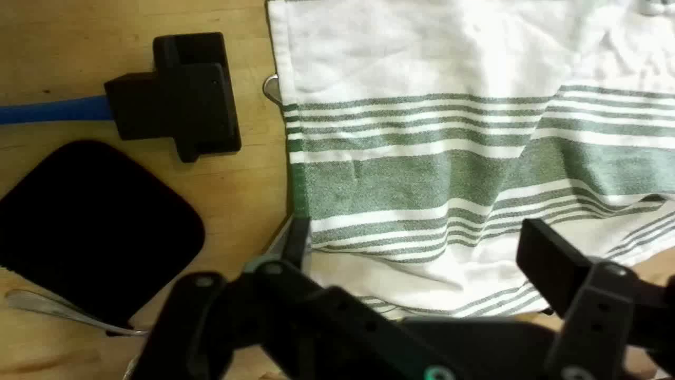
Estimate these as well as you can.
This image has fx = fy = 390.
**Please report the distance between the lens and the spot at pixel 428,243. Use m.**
about 0.410 m

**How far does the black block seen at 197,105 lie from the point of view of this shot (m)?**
about 0.297 m

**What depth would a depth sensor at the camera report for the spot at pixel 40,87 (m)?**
about 0.313 m

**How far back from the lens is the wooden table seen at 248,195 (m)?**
about 0.383 m

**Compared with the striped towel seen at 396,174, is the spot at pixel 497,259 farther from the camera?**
yes

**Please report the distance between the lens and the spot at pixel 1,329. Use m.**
about 0.395 m

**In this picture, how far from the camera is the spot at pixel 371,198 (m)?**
about 0.393 m

